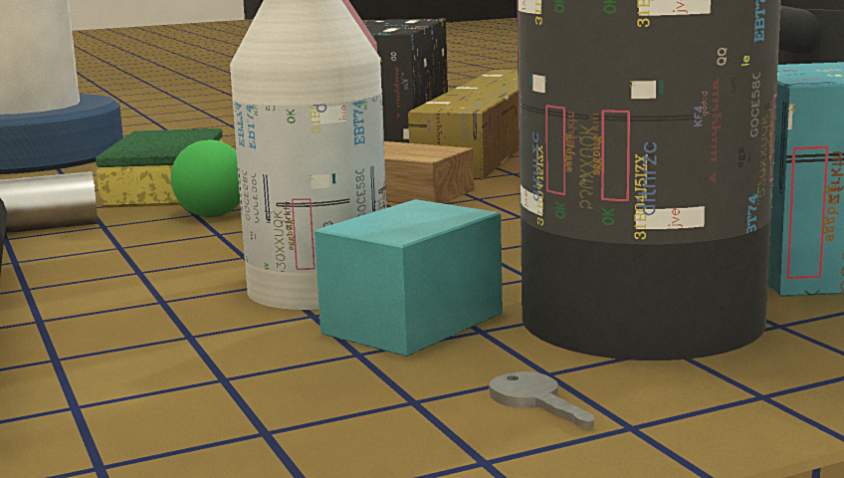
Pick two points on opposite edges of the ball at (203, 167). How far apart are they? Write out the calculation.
Physical size: about 3.8 cm
Endpoints: (201, 140), (207, 216)
Apparent size = sqrt((207 - 201)^2 + (216 - 140)^2) = 76 px
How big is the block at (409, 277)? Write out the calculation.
Physical size: about 6.9 cm
Endpoints: (317, 283), (501, 272)
Apparent size = sqrt((501 - 317)^2 + (283 - 272)^2) = 184 px
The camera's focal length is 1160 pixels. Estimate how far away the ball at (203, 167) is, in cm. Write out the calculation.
Distance = focal length * physical size / apparent size = 1160 * 3.8 / 76 = 58.0 cm
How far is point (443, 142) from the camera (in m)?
0.67
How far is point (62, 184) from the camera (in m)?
0.58
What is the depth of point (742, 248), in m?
0.38
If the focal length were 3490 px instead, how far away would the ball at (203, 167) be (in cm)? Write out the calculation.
Distance = focal length * physical size / apparent size = 3490 * 3.8 / 76 = 174.5 cm
